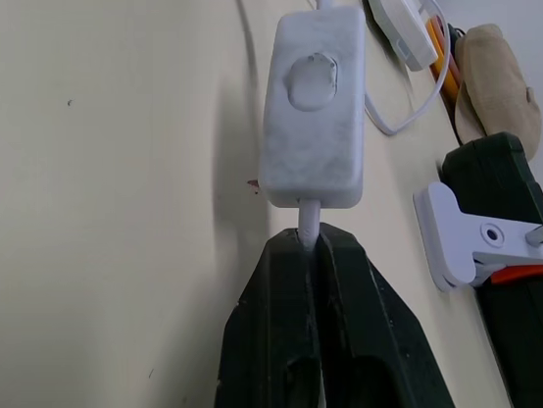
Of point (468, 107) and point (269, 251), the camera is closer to point (269, 251).
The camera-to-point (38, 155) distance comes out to 3.1 in.
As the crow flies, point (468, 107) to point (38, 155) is 20.2 in.
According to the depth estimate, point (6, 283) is 2.6 in from the camera.
